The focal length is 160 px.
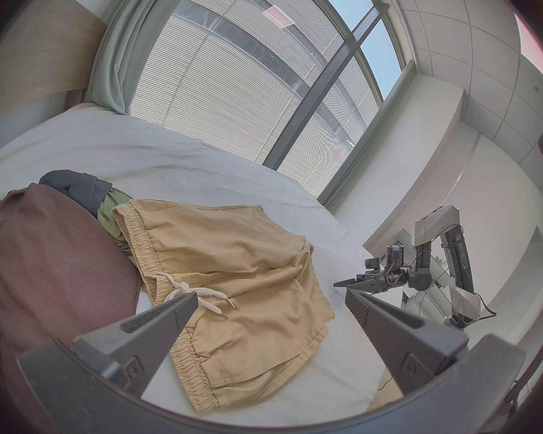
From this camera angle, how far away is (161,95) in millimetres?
721

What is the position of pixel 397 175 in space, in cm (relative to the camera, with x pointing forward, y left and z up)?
(156.6, -152.0, 49.9)

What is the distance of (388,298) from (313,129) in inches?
61.17

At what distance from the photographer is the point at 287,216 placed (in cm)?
72.3

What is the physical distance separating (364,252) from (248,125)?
1347 mm

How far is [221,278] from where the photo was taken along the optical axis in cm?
25.8

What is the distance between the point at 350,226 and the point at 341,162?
866 millimetres

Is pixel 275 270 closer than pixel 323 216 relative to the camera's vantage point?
Yes

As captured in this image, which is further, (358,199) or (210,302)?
(358,199)

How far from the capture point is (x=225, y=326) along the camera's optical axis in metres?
0.200

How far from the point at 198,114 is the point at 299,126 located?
0.876 m

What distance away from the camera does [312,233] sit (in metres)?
0.726

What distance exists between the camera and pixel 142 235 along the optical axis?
0.193 m

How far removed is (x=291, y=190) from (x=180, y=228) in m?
1.040

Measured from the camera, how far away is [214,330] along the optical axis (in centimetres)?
18.4

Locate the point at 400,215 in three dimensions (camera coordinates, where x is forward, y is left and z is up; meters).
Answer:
(1.979, -1.958, 0.010)

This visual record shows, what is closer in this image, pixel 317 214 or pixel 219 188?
pixel 219 188

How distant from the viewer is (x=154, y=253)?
0.640 ft

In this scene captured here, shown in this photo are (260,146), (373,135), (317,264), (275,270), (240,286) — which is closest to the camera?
(240,286)

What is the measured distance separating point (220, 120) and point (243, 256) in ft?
3.812

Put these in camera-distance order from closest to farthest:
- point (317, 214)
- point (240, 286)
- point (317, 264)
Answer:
1. point (240, 286)
2. point (317, 264)
3. point (317, 214)

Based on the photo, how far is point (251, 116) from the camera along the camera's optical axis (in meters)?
1.167

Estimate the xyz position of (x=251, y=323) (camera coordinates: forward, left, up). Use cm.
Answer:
(22.9, 3.2, -17.6)
